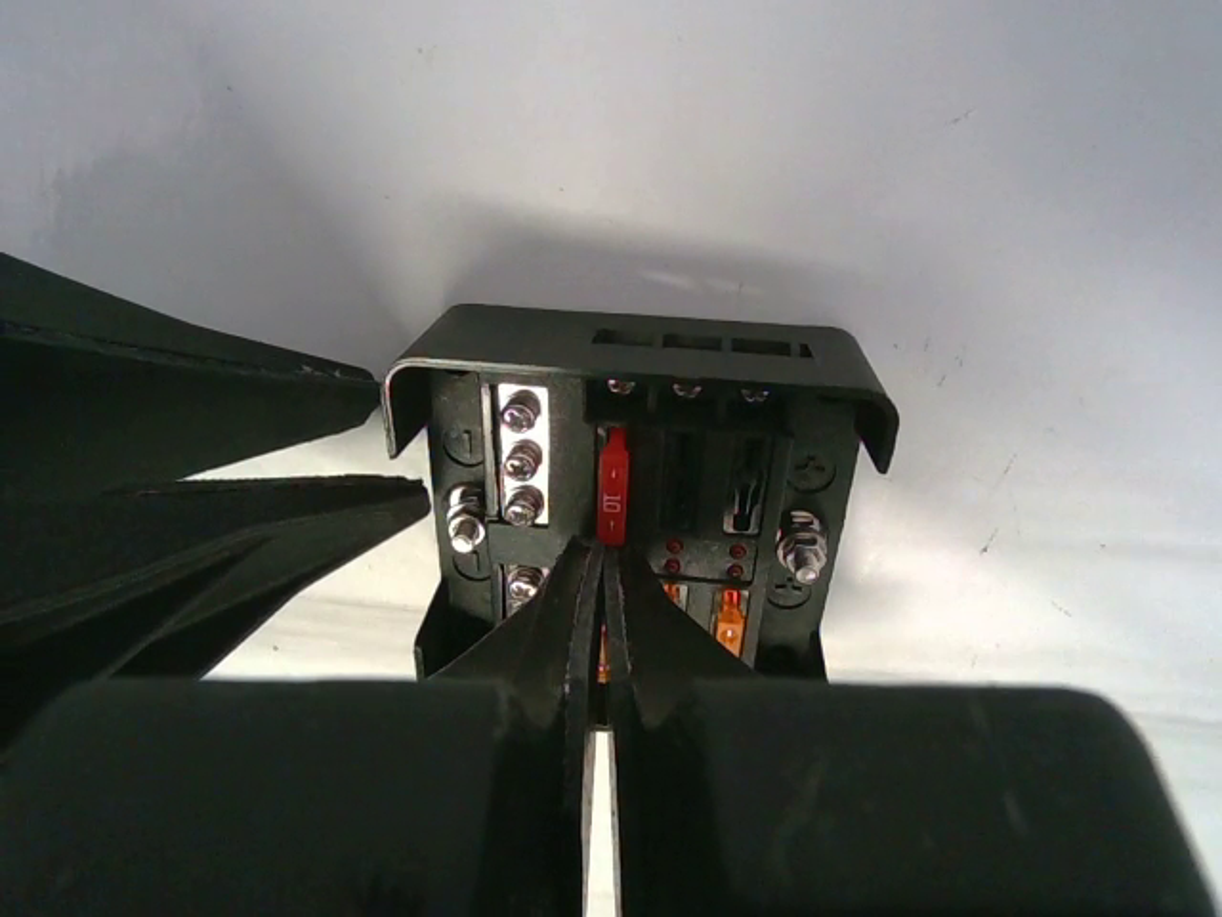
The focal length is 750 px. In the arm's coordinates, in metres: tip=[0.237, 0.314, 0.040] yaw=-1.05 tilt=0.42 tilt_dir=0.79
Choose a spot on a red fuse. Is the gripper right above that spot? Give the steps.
Red fuse: at (613, 463)
Going straight down, the gripper lands at: (606, 486)
Gap right in the image ≈ 0.006 m
Gap up in the image ≈ 0.022 m
Image right, in the arm's axes = (cos(yaw), sin(yaw)) = (cos(-1.05), sin(-1.05)) = (0.498, -0.867)
Image up, in the arm's axes = (-sin(yaw), cos(yaw)) = (0.867, 0.498)
Move = gap right · image right + gap up · image up = 0.006 · (0.498, -0.867) + 0.022 · (0.867, 0.498) = (0.022, 0.006) m
Goal = tip + move = (0.237, 0.314) + (0.022, 0.006) = (0.259, 0.320) m
Length of the move = √(0.022² + 0.006²) = 0.023 m
Lined up (within 0.02 m)? 0.023 ≥ 0.02, so no
